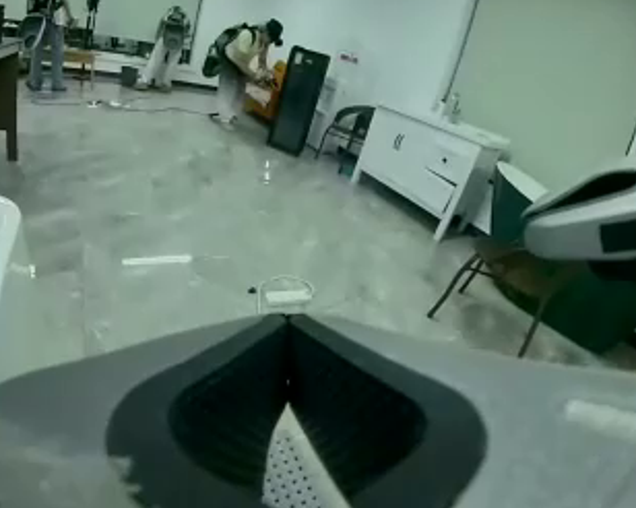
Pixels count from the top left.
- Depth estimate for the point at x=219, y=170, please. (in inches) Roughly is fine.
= 83
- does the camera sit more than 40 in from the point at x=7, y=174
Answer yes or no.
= yes
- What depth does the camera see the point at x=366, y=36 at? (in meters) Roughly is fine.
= 2.73
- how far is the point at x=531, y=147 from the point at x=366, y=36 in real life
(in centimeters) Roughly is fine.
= 200
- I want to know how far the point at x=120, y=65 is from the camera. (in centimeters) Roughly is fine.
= 351
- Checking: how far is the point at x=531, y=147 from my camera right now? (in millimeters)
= 2037
